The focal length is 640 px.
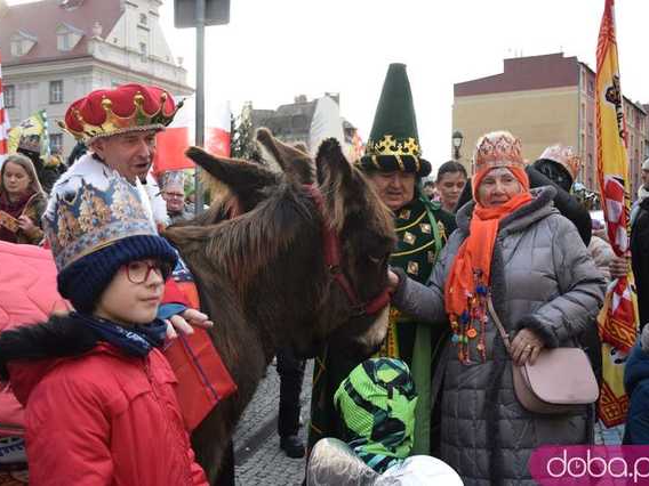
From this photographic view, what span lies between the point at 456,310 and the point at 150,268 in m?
1.76

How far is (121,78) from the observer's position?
4500 cm

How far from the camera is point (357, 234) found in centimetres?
254

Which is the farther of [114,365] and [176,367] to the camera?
[176,367]

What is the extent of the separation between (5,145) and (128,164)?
3.13m

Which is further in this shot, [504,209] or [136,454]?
[504,209]

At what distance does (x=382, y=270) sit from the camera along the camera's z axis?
2.67 m

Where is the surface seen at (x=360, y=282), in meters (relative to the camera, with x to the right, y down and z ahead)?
(0.15, 0.16, 2.58)

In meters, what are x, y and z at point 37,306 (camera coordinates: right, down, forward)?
(-0.91, 0.20, 1.99)

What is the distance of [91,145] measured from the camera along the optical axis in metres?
2.91

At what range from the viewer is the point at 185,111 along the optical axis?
27.9ft

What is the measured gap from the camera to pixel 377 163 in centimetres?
347

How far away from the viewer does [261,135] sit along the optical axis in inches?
106

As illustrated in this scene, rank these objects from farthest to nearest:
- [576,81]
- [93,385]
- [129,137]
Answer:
[576,81] > [129,137] > [93,385]

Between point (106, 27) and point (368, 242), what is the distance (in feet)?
159

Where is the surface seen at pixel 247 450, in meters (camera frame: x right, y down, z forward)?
(-0.68, 1.83, 5.59)

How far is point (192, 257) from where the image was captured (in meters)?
2.33

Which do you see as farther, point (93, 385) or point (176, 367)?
point (176, 367)

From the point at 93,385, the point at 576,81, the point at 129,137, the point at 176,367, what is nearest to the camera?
the point at 93,385

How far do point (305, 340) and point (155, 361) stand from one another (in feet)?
2.84

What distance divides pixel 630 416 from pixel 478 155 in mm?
1480

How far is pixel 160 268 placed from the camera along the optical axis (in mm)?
1784

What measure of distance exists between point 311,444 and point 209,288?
161 cm
